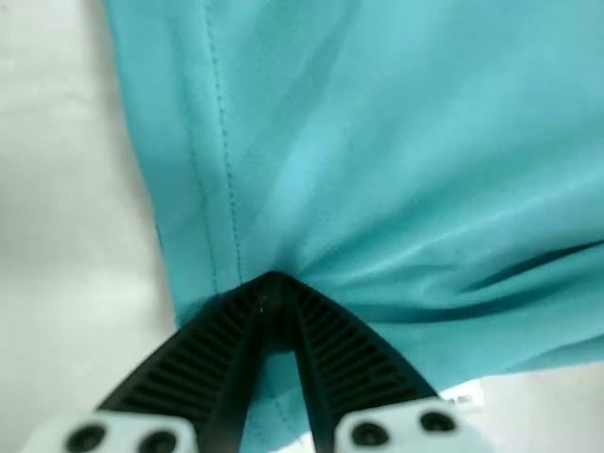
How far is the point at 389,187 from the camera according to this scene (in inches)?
4.63

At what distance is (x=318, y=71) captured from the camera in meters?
0.102

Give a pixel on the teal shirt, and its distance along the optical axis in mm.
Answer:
[396, 142], 112 mm

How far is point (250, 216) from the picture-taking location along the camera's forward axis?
0.369 feet

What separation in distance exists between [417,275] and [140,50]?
0.324ft

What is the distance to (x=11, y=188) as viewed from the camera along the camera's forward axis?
0.347ft

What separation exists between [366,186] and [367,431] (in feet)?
0.208

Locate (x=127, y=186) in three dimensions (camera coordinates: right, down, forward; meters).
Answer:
(-0.044, -0.010, 0.107)

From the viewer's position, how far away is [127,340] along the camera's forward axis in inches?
4.96

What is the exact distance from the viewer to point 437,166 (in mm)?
118

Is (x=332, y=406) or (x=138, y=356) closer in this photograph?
(x=332, y=406)

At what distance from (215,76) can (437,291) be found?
9.4cm

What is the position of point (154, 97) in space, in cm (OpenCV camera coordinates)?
(-3.4, -2.9, 9.7)

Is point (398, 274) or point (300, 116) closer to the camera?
point (300, 116)

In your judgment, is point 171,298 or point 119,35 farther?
point 171,298

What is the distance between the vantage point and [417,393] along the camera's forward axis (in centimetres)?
8.4

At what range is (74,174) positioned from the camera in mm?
105

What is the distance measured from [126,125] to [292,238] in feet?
0.165
